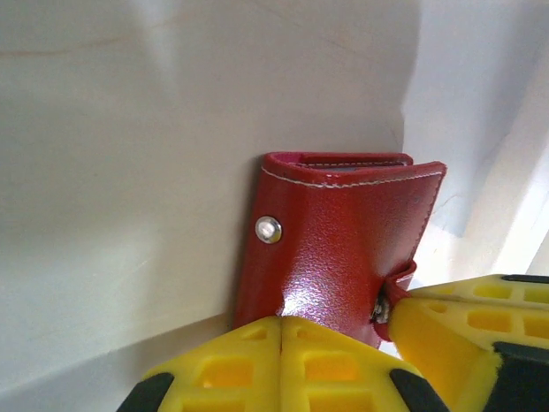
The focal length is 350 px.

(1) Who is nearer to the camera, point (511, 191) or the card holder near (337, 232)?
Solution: card holder near (337, 232)
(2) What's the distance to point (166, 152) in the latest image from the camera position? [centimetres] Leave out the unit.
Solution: 6.6
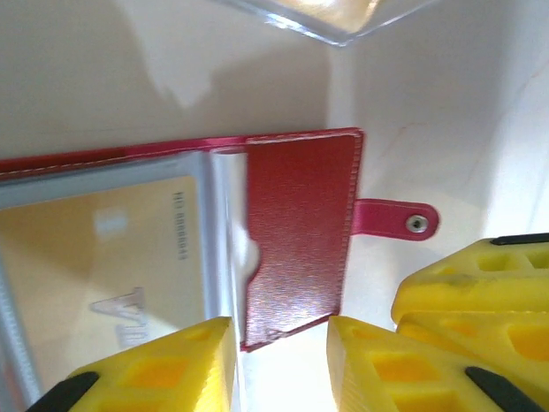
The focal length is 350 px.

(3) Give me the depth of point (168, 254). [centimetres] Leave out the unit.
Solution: 11.6
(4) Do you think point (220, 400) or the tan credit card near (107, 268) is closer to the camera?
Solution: point (220, 400)
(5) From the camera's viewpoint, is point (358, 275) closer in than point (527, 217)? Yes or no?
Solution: yes
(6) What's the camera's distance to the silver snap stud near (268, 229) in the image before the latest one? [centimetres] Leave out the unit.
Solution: 8.1
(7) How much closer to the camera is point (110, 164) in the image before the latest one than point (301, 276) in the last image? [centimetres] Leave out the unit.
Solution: 10.7
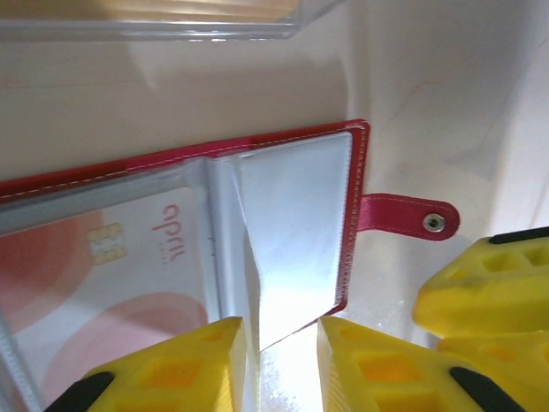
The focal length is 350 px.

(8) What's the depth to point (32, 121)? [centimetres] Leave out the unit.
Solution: 8.3
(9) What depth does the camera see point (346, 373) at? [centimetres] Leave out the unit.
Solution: 6.3
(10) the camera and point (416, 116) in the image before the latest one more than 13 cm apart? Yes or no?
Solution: yes
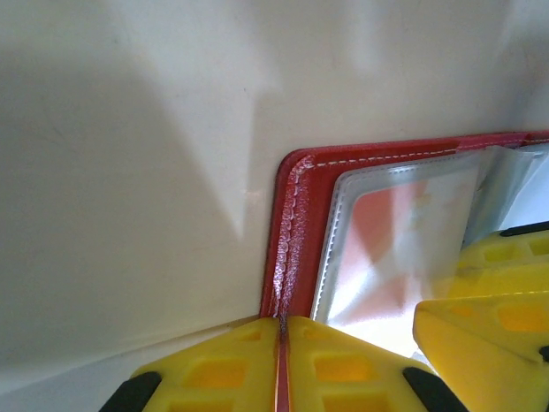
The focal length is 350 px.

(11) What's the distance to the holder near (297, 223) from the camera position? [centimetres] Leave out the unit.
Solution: 7.8
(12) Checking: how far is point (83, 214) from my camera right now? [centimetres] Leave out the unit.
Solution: 5.5
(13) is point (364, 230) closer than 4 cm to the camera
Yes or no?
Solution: no
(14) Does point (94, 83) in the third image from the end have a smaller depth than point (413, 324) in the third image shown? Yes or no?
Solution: yes
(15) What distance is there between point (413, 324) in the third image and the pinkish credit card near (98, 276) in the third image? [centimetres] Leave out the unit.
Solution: 26.2
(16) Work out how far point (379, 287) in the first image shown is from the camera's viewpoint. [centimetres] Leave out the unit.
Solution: 12.1
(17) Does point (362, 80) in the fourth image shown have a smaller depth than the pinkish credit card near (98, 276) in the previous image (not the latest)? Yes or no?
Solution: yes
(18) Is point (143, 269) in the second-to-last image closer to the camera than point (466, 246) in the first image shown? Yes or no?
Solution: yes
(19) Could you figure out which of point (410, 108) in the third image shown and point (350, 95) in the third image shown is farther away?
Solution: point (410, 108) in the third image shown
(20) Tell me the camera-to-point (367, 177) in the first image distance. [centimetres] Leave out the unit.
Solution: 8.8
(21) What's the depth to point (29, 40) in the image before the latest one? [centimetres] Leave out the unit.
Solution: 7.7
